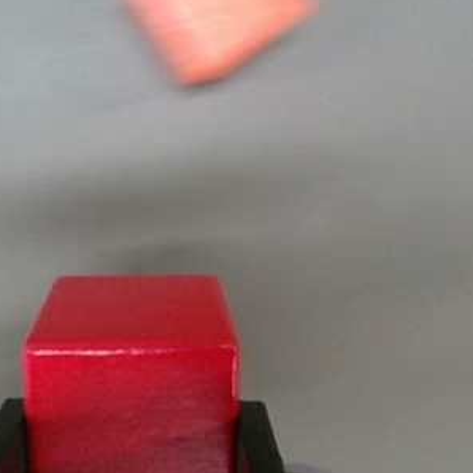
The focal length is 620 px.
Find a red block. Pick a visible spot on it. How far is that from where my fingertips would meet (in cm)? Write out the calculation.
Where the fingertips would meet: at (133, 433), depth ≈ 16.4 cm
Red block: at (132, 356), depth ≈ 14.3 cm
Ahead = object depth - fingertip depth = 14.3 - 16.4 = -2.1 cm
Right of the fingertips ≈ 0.1 cm
Down from the fingertips ≈ -2.6 cm
Total distance = √(ahead² + right² + down²) = √((-2.1)² + 0.1² + (-2.6)²) = 3.3 cm
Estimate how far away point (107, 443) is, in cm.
14.6
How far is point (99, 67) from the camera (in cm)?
28.8
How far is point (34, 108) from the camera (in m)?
0.288
